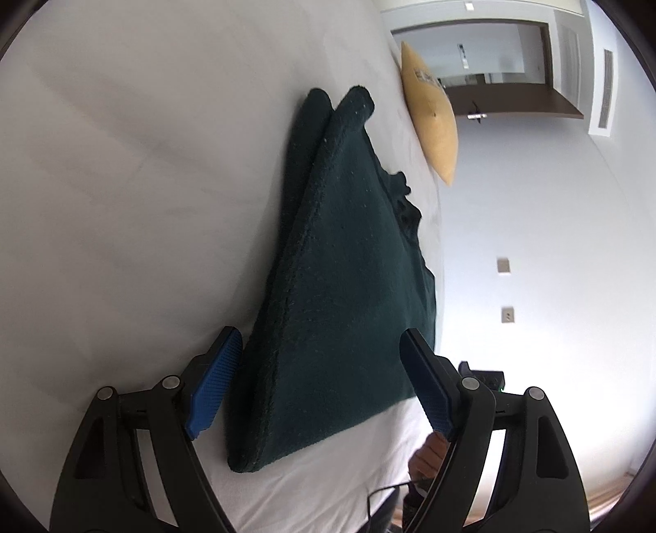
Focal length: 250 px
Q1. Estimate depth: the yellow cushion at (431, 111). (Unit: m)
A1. 0.596m

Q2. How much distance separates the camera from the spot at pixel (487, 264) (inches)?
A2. 66.2in

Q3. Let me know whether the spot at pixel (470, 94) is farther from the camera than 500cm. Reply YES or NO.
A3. NO

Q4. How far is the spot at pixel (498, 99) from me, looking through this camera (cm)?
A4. 180.2cm

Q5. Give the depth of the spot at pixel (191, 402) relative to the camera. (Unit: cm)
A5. 5.9cm

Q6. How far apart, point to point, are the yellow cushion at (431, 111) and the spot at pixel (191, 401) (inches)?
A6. 32.2in

